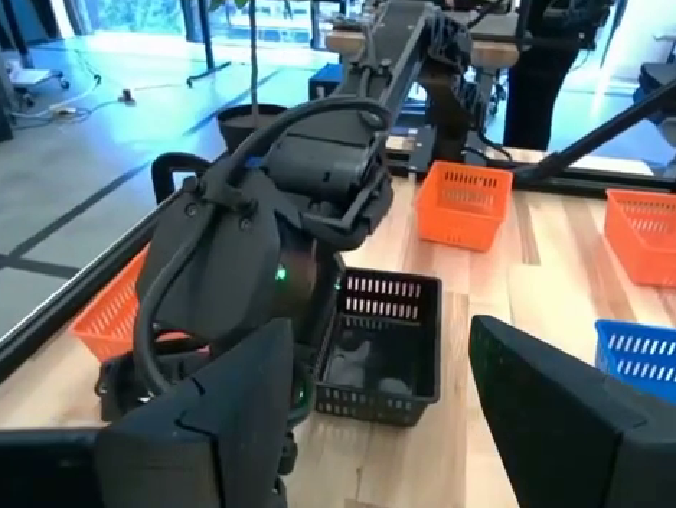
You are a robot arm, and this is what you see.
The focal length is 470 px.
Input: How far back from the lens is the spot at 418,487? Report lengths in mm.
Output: Its depth is about 337 mm.
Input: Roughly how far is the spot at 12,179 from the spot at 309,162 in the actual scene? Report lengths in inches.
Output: Somewhere around 119.7 in.
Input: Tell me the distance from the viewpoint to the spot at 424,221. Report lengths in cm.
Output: It's 59.9 cm away.
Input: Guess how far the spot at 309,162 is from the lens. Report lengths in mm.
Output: Somewhere near 250 mm.
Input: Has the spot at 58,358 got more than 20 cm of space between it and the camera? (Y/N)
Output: Y
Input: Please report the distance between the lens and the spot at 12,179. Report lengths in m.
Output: It's roughly 2.639 m from the lens.
